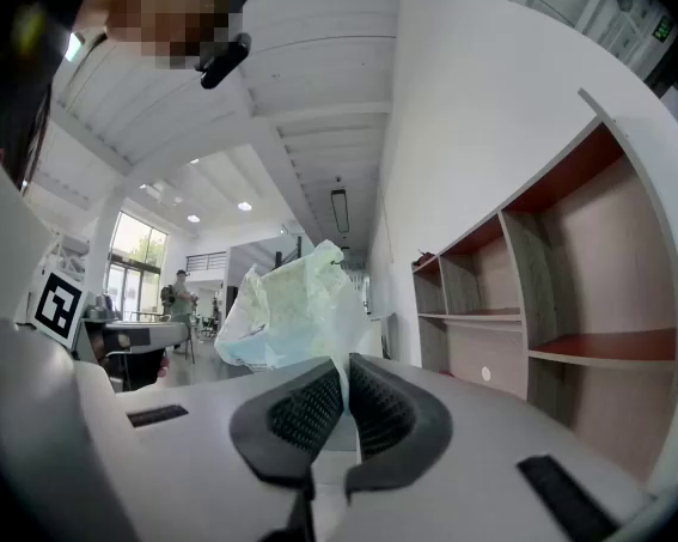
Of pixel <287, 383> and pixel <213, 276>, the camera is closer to pixel <287, 383>.
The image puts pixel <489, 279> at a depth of 0.5 metres.
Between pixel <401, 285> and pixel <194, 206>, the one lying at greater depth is pixel <194, 206>.
